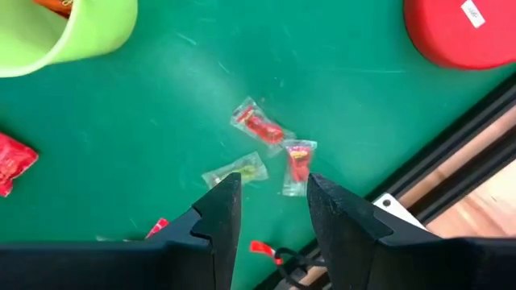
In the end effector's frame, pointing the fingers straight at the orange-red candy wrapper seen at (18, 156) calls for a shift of 0.310 m left and 0.074 m down.
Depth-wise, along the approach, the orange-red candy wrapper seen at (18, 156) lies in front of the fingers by 0.204 m.
